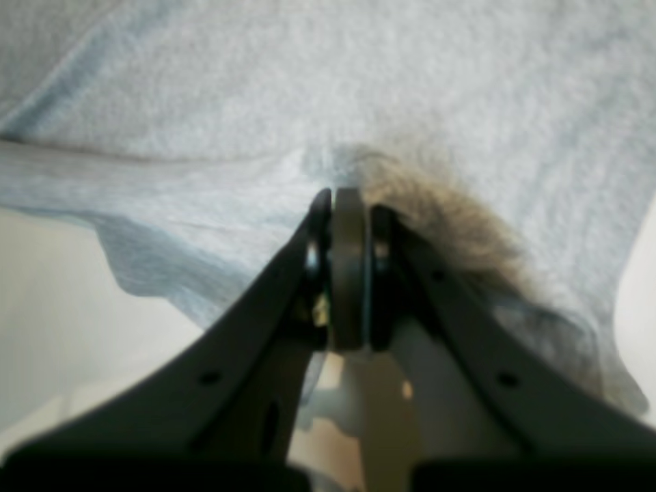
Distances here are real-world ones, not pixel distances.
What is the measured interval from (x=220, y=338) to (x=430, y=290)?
0.139 feet

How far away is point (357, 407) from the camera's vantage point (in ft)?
0.662

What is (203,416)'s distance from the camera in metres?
0.051

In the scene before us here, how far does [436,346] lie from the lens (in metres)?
0.068

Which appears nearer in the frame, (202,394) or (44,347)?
(202,394)

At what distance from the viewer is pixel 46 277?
0.928ft

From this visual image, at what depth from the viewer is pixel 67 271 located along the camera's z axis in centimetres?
27.6

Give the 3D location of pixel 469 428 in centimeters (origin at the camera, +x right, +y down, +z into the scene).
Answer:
(2.3, 2.9, 5.8)

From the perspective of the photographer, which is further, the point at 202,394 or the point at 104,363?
the point at 104,363

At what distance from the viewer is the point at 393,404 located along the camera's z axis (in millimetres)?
195

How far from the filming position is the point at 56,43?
26.3cm

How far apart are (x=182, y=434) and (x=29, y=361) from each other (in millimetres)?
317

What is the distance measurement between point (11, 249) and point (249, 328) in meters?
0.314

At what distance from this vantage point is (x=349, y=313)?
9.1 centimetres

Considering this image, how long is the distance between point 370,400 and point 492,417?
0.527 feet

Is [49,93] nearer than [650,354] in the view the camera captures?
No

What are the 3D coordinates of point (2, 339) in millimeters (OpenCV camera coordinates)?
(-243, 70, 299)
